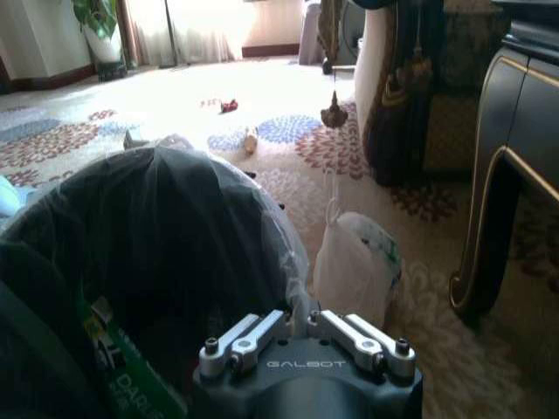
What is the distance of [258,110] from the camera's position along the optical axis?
1849mm

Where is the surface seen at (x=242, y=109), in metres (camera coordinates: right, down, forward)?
(-0.264, -0.533, 1.875)

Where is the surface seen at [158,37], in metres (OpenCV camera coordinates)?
(-1.515, -1.656, 3.463)

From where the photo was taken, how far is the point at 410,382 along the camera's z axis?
0.379ft

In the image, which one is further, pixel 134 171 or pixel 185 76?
pixel 185 76

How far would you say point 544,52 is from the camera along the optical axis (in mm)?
394

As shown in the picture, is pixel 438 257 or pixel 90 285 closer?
pixel 90 285

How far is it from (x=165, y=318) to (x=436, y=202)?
0.952 m

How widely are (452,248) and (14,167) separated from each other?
1993 millimetres

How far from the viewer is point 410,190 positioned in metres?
1.021

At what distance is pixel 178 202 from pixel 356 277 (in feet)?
1.474

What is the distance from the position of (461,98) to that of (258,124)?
1030 mm

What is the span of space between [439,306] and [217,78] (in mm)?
2474

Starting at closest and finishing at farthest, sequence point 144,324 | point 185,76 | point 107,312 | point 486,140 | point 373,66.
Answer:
point 107,312 → point 144,324 → point 486,140 → point 373,66 → point 185,76

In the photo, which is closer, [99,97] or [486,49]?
[486,49]

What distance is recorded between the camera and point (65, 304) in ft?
0.676

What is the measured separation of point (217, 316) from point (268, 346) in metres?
0.108

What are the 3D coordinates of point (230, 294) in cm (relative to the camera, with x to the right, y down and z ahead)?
(-4.1, 4.6, 22.6)

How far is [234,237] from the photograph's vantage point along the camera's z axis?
21.8 cm

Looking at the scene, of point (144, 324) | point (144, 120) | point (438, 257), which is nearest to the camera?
point (144, 324)

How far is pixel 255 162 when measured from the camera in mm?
1286

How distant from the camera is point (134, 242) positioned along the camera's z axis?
229 millimetres

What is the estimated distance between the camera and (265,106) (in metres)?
1.881
